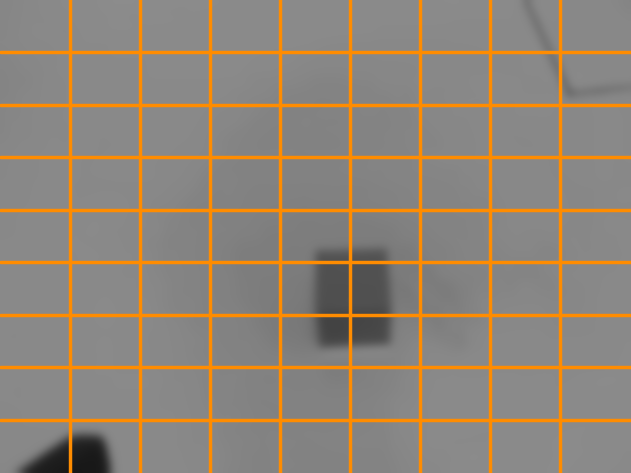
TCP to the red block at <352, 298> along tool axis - 0.226 metres
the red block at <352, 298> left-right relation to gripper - left
